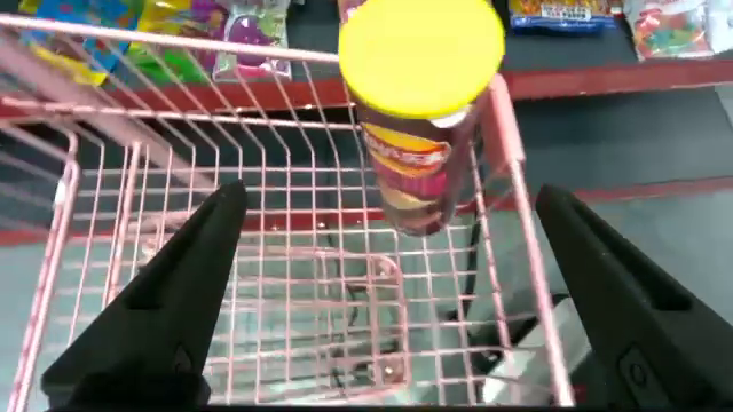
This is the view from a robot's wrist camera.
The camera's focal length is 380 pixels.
**Question:** Which is further off, the canister near (418,149) or point (388,185)?
**Answer:** point (388,185)

**Question:** farther from camera: point (188,28) or point (472,47)?
**Answer:** I'd go with point (188,28).

**Question:** What's the range from the camera to point (704,20)?
**Answer:** Its depth is about 57.1 cm.

**Question:** Tell me how far into the scene point (414,184) sits, measured from the camera.
**Answer:** Point (414,184) sits about 23.2 cm away.

**Question:** Determine whether point (450,118) or point (315,25) is closer to the camera.
**Answer:** Point (450,118) is closest.

**Question:** Next, the distance between point (450,118) and the canister near (418,149).
**Answer:** That's roughly 2.7 cm.

**Question:** Length of the straight line joining point (472,47) and point (414,184)?
**Answer:** They're about 8.8 cm apart.

